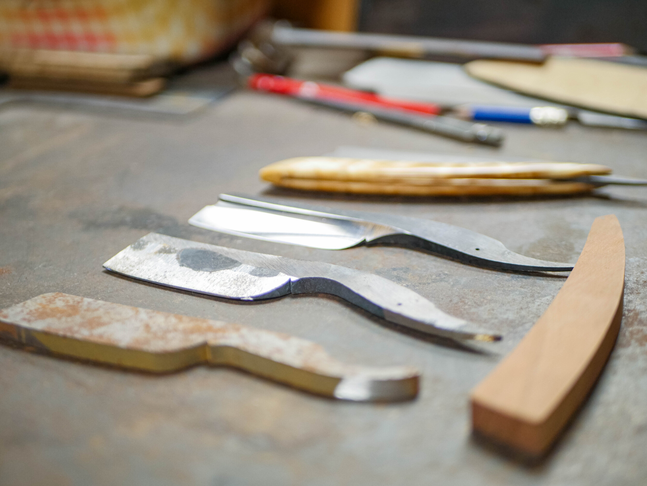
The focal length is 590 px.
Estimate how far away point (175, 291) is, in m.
0.203
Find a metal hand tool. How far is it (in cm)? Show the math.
Position in the image: (278, 281)
Endpoints: (110, 258), (498, 336)
Span in the image = sqrt((498 - 110)^2 + (336 - 258)^2) = 396 px
True span: about 13.3 cm
Distance = focal length * true span / span in the image = 590 * 13.3 / 396 = 19.8 cm
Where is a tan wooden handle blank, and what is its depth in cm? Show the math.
Position in the image: (420, 170)
Endpoints: (260, 172), (609, 170)
Span in the image = sqrt((609 - 260)^2 + (172 - 170)^2) = 349 px
True span: about 15.5 cm
Distance = focal length * true span / span in the image = 590 * 15.5 / 349 = 26.2 cm
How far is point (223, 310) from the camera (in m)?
0.194
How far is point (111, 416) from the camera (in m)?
0.160
